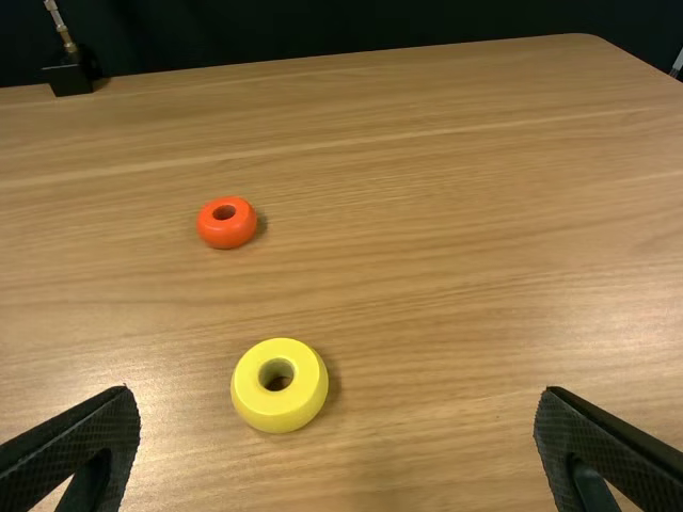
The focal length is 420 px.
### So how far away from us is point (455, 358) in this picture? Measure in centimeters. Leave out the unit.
23.2

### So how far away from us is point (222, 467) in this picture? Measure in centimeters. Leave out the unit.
19.6

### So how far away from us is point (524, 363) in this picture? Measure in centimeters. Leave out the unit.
22.8

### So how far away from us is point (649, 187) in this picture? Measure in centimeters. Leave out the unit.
33.4

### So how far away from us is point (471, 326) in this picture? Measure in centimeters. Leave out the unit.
24.6

